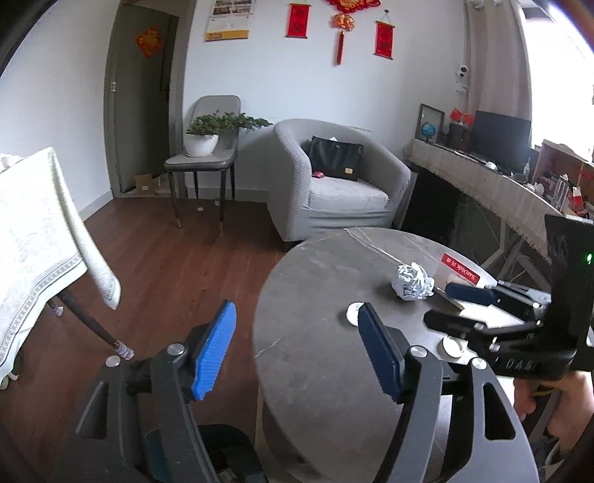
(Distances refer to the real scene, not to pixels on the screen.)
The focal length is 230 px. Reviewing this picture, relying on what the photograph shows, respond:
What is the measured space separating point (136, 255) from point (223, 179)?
0.666 metres

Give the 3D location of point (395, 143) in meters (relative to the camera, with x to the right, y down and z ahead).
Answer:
(0.759, -0.779, 1.489)

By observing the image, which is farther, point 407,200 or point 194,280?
point 407,200

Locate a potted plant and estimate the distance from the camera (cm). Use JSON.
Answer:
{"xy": [207, 137], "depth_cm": 115.0}

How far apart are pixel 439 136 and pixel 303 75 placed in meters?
1.130

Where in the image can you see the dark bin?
(230, 453)

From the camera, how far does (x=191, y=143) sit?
1.153 m

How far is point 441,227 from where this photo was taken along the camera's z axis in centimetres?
155.4

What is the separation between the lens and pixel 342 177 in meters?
1.271

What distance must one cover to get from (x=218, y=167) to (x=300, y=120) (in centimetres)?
59.6

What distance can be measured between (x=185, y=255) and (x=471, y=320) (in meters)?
1.231

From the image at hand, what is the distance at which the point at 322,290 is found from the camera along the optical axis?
291 millimetres

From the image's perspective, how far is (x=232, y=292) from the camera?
95.4 cm

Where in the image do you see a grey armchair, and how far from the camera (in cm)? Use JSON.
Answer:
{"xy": [333, 185], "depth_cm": 114.3}

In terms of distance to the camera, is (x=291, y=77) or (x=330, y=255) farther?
(x=291, y=77)

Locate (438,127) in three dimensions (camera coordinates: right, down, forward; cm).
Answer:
(113.0, -93.4, 135.6)

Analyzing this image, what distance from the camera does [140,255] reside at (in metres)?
1.065

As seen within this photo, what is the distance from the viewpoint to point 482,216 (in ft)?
3.851

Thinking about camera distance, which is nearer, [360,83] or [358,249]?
[358,249]

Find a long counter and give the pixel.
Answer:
(501, 185)

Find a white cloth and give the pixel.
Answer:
[33, 230]

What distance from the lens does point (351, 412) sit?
0.523ft
